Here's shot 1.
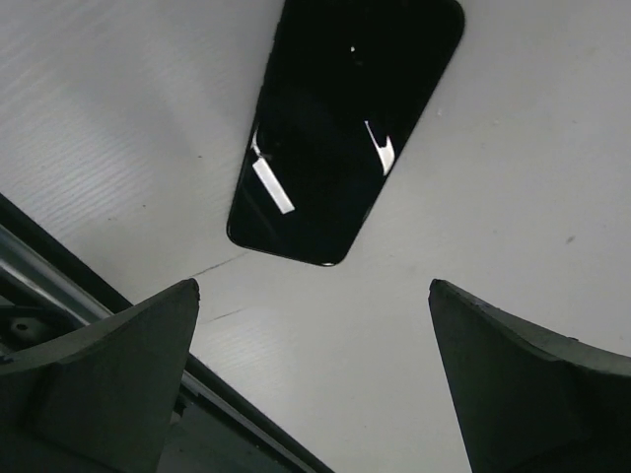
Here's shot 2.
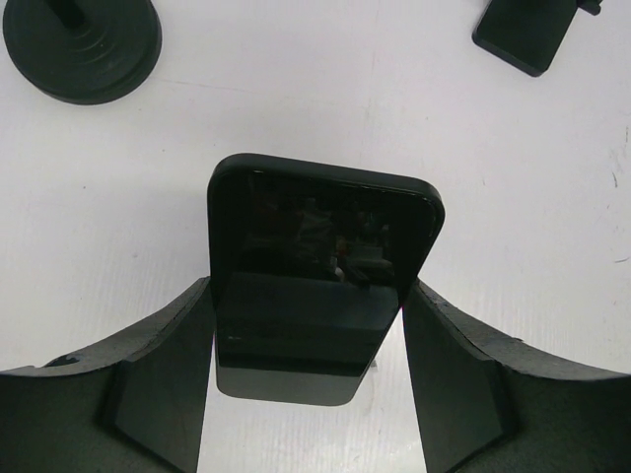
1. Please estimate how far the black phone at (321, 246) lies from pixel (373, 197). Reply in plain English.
About 2.5 cm apart.
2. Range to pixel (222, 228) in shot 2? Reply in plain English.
That's 12.1 cm.
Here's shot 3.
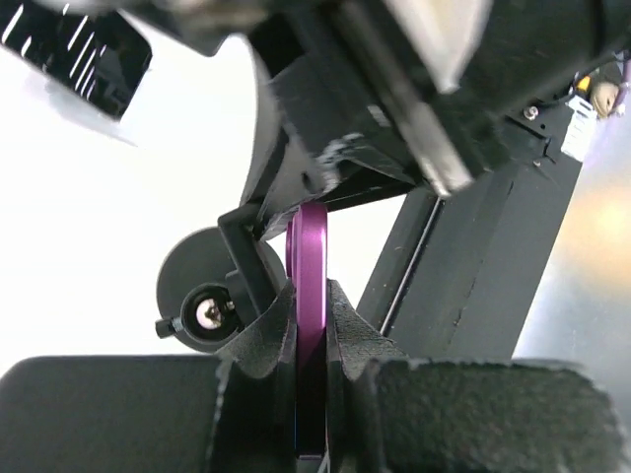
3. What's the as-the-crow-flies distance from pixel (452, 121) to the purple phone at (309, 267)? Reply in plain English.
I get 4.8 cm.
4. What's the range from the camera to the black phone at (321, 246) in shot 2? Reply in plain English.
Somewhere near 12.5 cm.
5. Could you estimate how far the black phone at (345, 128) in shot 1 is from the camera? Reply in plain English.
The camera is 18.2 cm from the black phone at (345, 128) in shot 1.
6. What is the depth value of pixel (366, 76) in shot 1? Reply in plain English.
It's about 16.7 cm away.
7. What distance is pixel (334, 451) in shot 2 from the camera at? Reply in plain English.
28.4 cm or so.
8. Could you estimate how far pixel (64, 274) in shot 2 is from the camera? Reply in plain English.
28.3 cm from the camera.
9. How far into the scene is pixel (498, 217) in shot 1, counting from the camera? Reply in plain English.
Somewhere near 22.2 cm.
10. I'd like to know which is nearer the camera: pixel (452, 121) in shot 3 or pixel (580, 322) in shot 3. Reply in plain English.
Pixel (452, 121) in shot 3 is closer to the camera.
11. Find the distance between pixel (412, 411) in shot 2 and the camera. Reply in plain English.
Its depth is about 29.2 cm.
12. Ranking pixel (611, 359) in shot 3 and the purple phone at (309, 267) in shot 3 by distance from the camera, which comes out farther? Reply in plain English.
Pixel (611, 359) in shot 3 is farther.
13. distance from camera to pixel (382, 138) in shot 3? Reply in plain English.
It's roughly 7.9 cm from the lens.
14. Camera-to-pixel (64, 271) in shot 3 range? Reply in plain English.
Roughly 33.1 cm from the viewpoint.
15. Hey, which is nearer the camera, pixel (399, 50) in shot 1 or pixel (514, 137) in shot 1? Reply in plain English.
Pixel (399, 50) in shot 1 is closer.
